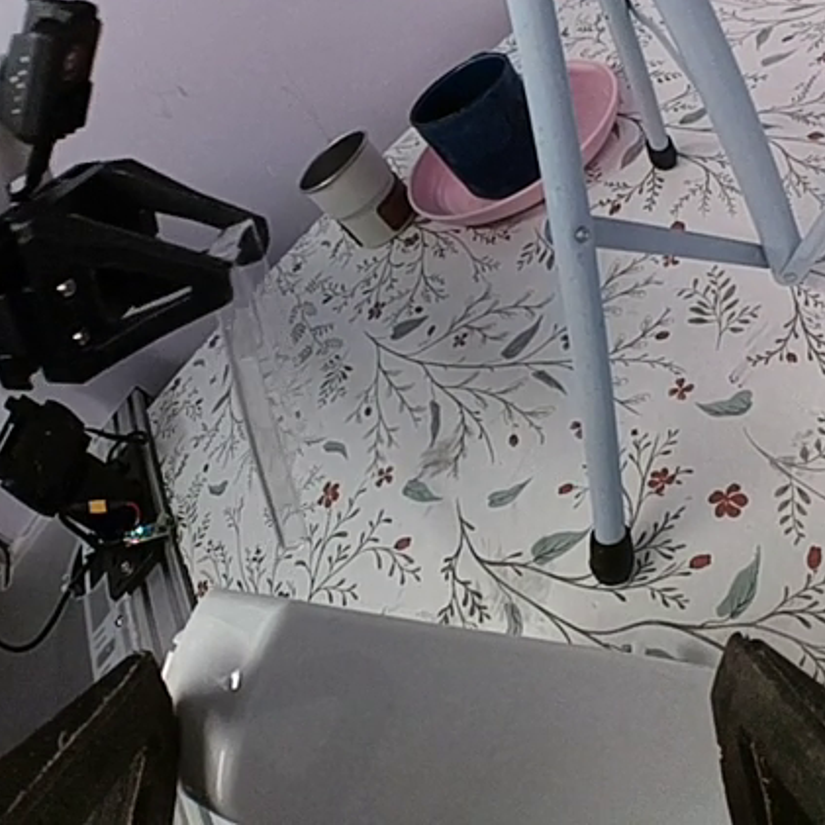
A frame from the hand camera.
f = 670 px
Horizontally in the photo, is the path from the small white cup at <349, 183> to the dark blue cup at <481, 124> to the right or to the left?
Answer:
Right.
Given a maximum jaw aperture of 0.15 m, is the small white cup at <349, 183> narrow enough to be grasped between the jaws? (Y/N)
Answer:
Y.
